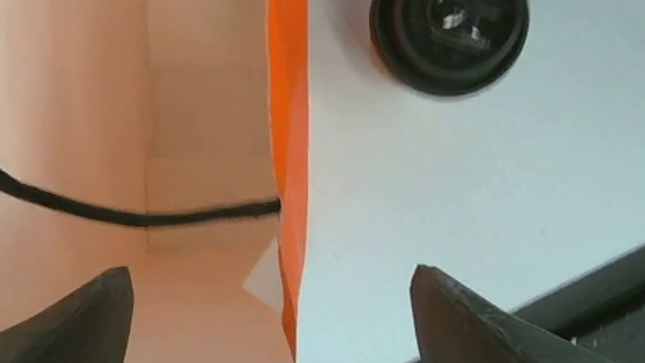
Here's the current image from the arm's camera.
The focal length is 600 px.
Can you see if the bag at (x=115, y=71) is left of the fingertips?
Yes
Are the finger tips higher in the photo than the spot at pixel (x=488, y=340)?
Yes
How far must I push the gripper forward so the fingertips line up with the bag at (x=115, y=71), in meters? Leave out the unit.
0.242
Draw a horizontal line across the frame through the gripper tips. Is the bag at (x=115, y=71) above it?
Yes
